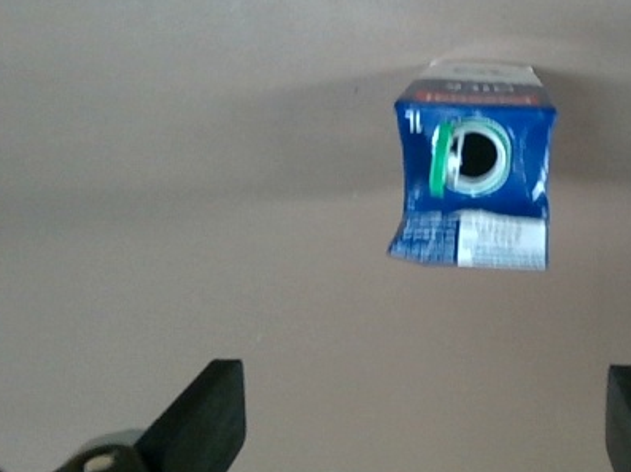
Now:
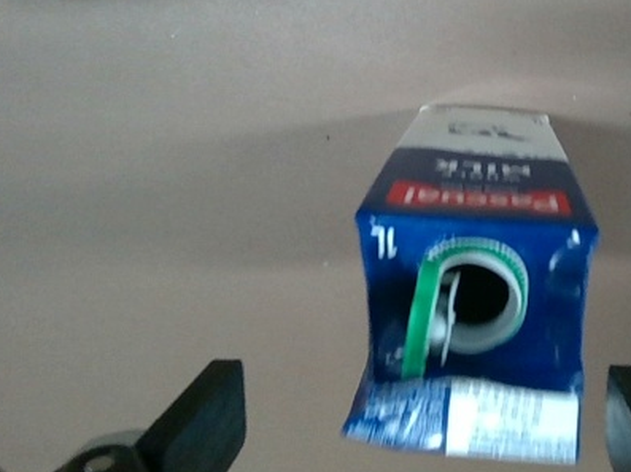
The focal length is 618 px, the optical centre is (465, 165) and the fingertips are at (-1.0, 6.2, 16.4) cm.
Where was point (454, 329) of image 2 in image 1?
[460, 174]
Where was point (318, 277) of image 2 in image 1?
[349, 205]
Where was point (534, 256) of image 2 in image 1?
[514, 129]
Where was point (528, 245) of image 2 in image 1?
[510, 122]
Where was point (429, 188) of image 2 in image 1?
[442, 94]
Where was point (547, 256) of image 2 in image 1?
[523, 128]
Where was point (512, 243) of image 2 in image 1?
[499, 120]
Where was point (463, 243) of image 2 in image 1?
[466, 120]
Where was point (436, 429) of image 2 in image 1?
[450, 250]
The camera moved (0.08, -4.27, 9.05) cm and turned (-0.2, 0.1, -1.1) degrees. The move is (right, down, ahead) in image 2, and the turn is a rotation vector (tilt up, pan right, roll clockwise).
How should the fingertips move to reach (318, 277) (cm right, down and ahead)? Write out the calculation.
Same point in image 1: (349, 205)
Lens distortion: small
Without the rotation = (349, 205) rotated by (0.2, -0.1, 1.1) degrees = (347, 201)
Disparity in y = 201 - 277 = -76 px
Pixels from centre = 201 - 165 = 36 px
Depth = (focal length * move down - pixels from centre * move ahead) / disparity = (618 * (-4.27) - 36 * 9.05) / (-76) = (-2638.86 - 325.8) / (-76) = -2964.66 / (-76) = 39.0 cm
Right of the camera = (x - centre x) * depth / focal length = (318 - 465) * 39.0 / 618 = -9.3 cm
Down from the camera = (y - centre y) * depth / focal length = (277 - 165) * 39.0 / 618 = 7.1 cm
From the fingertips = (right, down, depth) - fingertips = (-9.3, 7.1, 39.0) - (-1.0, 6.2, 16.4) = (-8.3, 0.9, 22.6) cm
Would the fingertips close on that exact spot? no
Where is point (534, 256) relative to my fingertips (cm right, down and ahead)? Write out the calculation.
Same point in image 1: (514, 129)
Lens distortion: small
Without the rotation = (514, 129) rotated by (0.2, -0.1, 1.1) degrees = (514, 128)
Disparity in y = 128 - 256 = -128 px
Pixels from centre = 128 - 165 = -37 px
Depth = (focal length * move down - pixels from centre * move ahead) / disparity = (618 * (-4.27) - (-37) * 9.05) / (-128) = (-2638.86 - (-334.85)) / (-128) = -2304.01 / (-128) = 18.0 cm
Right of the camera = (x - centre x) * depth / focal length = (534 - 465) * 18.0 / 618 = 2.0 cm
Down from the camera = (y - centre y) * depth / focal length = (256 - 165) * 18.0 / 618 = 2.7 cm
From the fingertips = (right, down, depth) - fingertips = (2.0, 2.7, 18.0) - (-1.0, 6.2, 16.4) = (3.0, -3.5, 1.6) cm
Would the fingertips close on that exact spot? no
